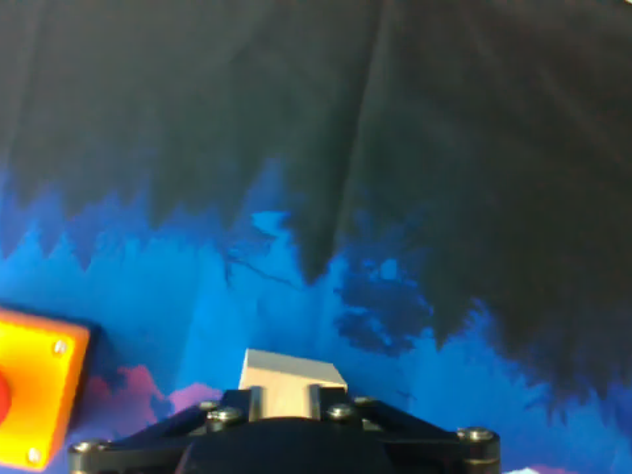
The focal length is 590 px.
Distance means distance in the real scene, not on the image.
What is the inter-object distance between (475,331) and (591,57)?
0.687ft

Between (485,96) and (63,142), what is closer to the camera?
(63,142)

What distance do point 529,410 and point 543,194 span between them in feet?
0.49

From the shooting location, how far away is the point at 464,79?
414mm

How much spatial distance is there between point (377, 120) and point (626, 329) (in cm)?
22.7

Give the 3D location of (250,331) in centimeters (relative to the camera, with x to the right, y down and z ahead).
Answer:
(-4.3, 6.2, 39.1)

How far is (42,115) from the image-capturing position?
37.6 cm

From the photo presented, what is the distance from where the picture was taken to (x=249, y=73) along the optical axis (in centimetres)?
39.4

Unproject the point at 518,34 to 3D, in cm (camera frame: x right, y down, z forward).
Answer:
(14.0, -14.1, 42.0)

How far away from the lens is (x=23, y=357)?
31.1 cm

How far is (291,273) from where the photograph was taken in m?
0.40

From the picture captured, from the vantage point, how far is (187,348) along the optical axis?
0.39m

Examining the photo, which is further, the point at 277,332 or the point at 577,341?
the point at 577,341

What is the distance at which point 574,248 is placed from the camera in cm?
42.2

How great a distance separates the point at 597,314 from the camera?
16.67 inches

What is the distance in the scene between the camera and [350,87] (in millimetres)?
403

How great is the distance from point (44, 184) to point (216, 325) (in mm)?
143

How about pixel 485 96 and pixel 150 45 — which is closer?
pixel 150 45

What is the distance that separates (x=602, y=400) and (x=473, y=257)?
0.14 metres

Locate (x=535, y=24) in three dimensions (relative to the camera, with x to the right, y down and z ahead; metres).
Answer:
(0.153, -0.149, 0.422)

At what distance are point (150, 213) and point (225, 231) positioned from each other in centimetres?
5.0
